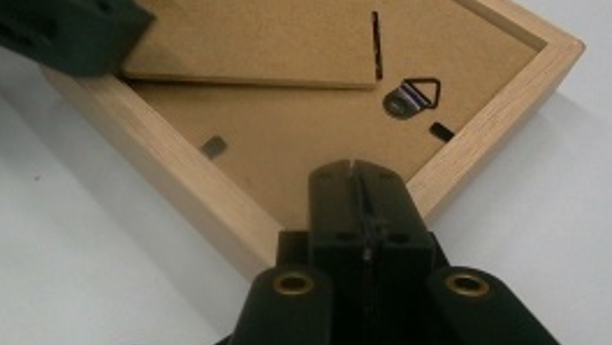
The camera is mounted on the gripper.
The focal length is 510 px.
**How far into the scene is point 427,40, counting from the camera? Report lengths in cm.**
15.3 cm.

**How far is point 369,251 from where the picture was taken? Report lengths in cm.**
Close to 7.2 cm.

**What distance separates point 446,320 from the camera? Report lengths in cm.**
It's roughly 6.3 cm from the lens.

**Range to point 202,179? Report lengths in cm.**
About 11.8 cm from the camera.

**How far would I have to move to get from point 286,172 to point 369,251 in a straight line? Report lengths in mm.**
About 53 mm apart.

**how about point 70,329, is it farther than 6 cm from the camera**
yes

